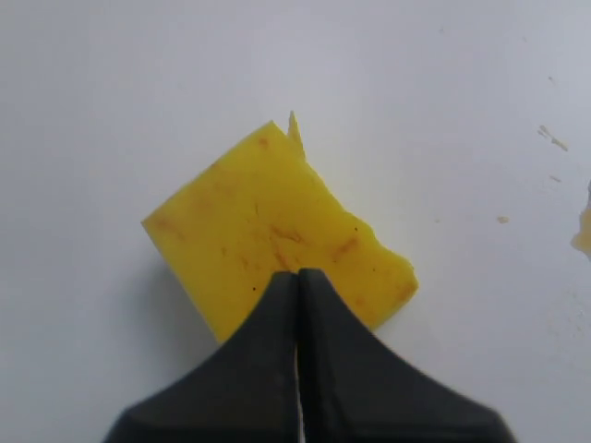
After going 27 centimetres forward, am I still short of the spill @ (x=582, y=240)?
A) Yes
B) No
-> B) No
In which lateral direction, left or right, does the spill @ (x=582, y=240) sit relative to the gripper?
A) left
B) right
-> B) right
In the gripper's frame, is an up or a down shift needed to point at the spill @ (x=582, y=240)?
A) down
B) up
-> A) down
